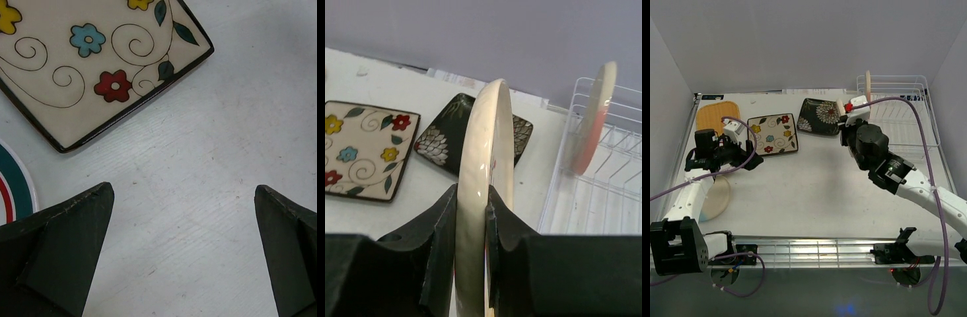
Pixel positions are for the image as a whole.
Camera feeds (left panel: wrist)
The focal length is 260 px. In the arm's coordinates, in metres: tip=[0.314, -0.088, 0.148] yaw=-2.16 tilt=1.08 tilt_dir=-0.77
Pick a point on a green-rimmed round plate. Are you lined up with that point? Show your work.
Green-rimmed round plate: pixel (5, 178)
Spot straight below the gripper: (146, 197)
Offset right in the image ≈ -0.128 m
Offset up in the image ≈ 0.014 m
Image right, in the arm's axes = (cos(yaw), sin(yaw)) = (cos(-2.16), sin(-2.16)) = (-0.556, -0.831)
Image up, in the arm's axes = (-sin(yaw), cos(yaw)) = (0.831, -0.556)
Move = offset right · image right + offset up · image up = -0.128 · (-0.556, -0.831) + 0.014 · (0.831, -0.556) = (0.083, 0.099) m
Target = tip + move = (0.314, -0.088) + (0.083, 0.099) = (0.397, 0.011) m
Distance to move = √(0.083² + 0.099²) = 0.129 m
Lined up (within 0.02 m)? 0.129 ≥ 0.02, so no
